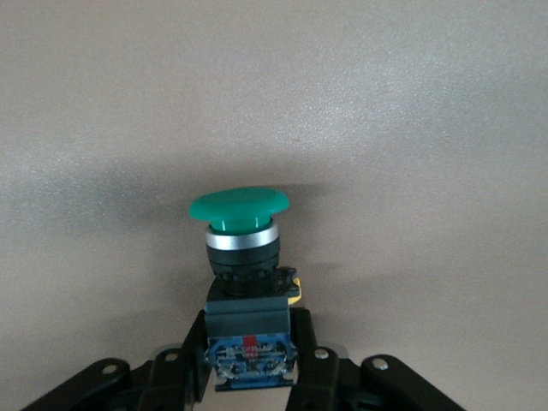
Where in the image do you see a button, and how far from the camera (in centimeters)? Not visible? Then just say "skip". (x=245, y=282), 13 centimeters
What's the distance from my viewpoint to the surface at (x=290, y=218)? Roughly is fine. 15 centimeters
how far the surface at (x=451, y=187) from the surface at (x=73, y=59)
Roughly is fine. 17 centimeters
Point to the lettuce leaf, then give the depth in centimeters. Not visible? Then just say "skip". skip
